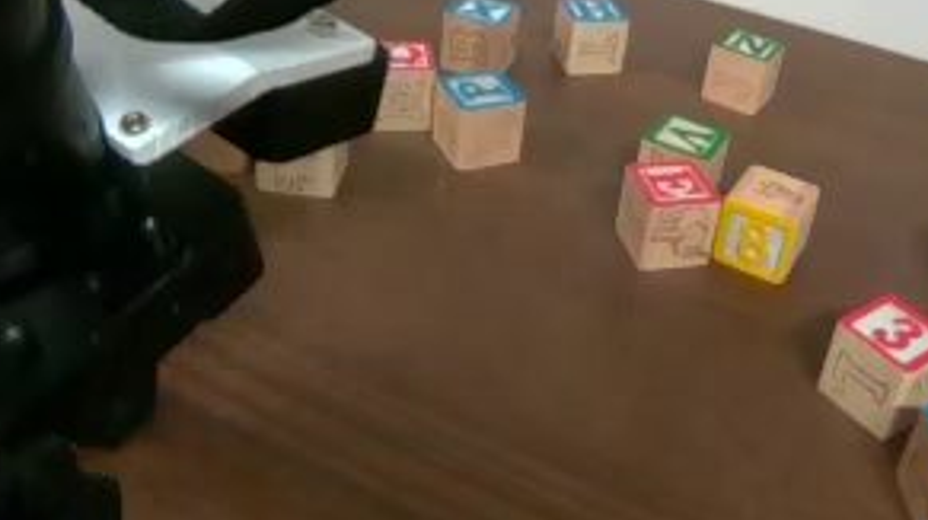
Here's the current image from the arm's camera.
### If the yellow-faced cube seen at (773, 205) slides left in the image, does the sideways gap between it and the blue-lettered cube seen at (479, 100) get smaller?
Yes

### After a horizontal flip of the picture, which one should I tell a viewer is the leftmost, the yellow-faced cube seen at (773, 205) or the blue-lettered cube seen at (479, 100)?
The yellow-faced cube

